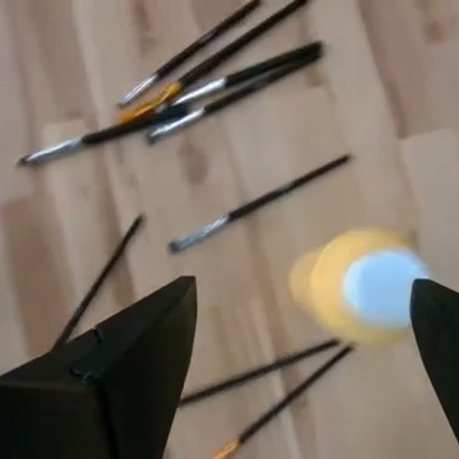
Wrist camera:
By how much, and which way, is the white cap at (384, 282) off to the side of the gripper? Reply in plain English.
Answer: Something like 1.2 inches right.
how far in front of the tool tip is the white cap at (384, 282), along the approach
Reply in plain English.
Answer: About 1.5 inches.
